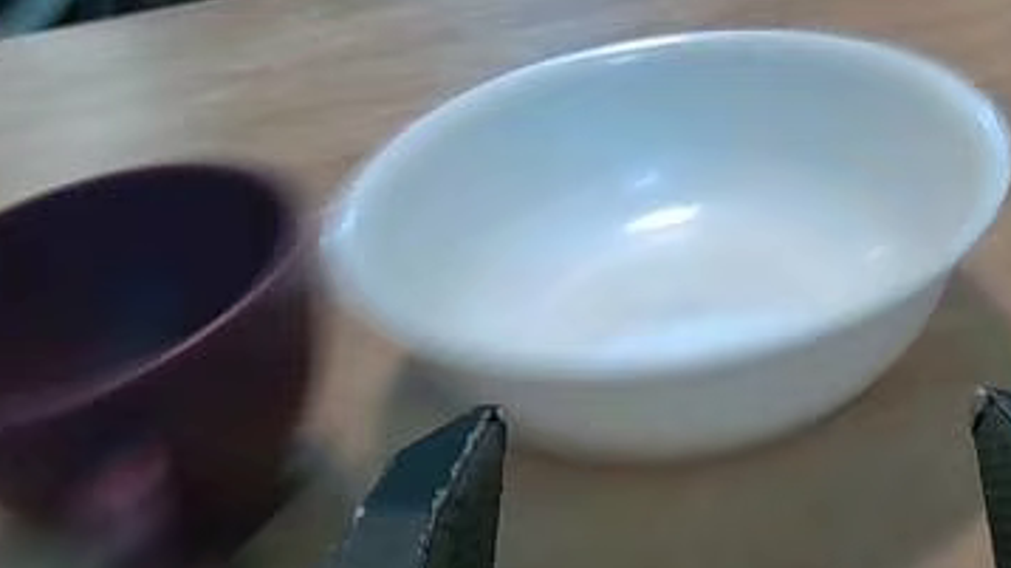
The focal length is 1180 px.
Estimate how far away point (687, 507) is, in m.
0.244
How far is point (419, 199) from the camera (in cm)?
29.3
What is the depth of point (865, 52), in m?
0.306
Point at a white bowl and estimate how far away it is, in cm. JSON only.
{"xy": [670, 227], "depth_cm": 32.1}
